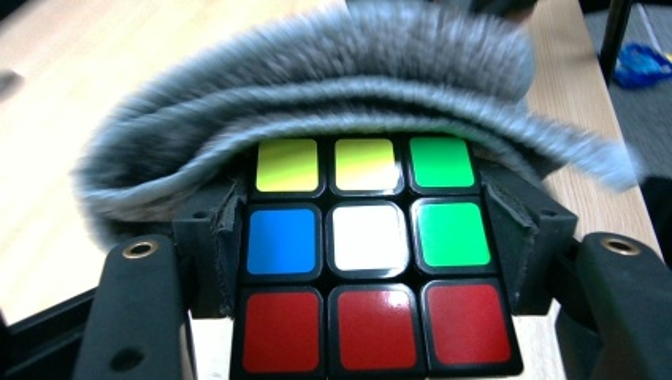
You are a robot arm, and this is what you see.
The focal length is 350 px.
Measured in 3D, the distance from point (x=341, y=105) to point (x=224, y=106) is 32 mm.
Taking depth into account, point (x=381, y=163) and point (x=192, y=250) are 49 mm apart.
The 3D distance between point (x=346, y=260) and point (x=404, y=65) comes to 53 mm.
